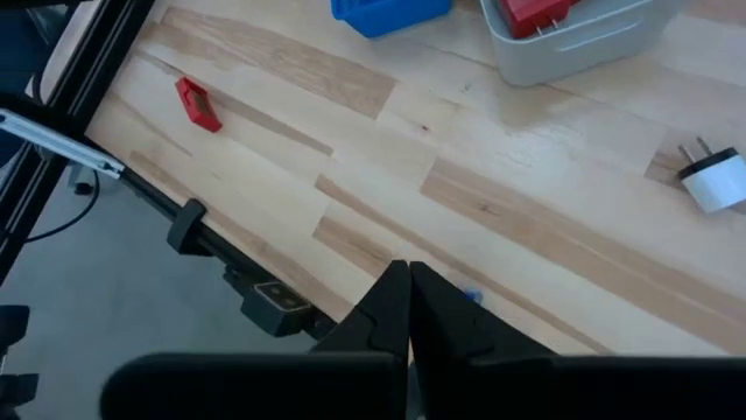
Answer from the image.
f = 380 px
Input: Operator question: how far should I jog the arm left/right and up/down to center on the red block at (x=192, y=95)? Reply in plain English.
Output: 21.7 centimeters to the left and 3.1 centimeters up, then it's aligned.
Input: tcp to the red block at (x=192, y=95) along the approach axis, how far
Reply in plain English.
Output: 35.1 centimeters along the approach axis.
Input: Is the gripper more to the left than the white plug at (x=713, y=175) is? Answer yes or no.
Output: Yes
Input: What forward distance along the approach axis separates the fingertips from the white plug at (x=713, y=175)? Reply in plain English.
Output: 14.8 centimeters.
